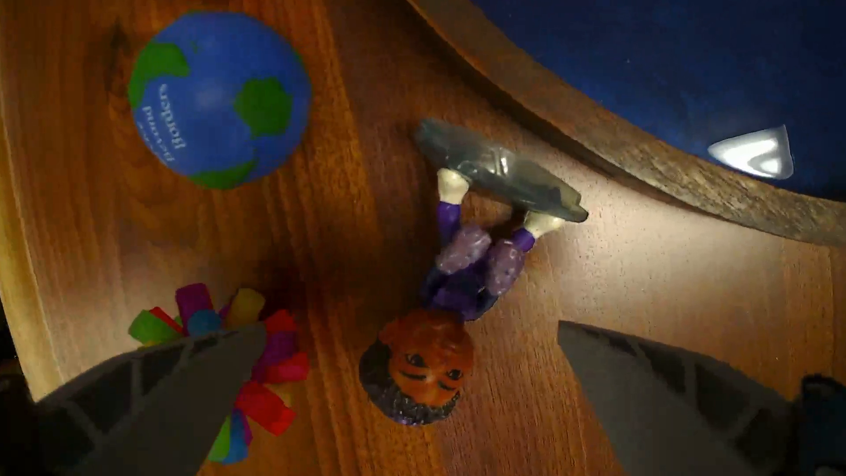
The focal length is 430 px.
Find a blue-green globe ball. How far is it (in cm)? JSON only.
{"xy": [217, 85], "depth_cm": 13.0}
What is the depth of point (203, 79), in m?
0.13
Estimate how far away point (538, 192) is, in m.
0.15
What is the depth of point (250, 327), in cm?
10.3
